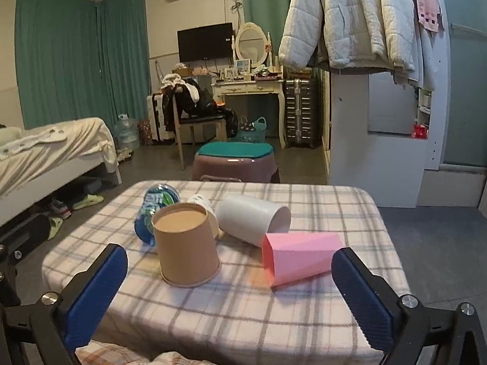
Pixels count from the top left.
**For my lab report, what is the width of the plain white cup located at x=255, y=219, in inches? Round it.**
3

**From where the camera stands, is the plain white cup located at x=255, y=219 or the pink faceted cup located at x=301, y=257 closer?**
pink faceted cup

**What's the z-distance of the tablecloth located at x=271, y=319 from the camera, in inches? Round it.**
10

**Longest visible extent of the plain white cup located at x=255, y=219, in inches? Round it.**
5

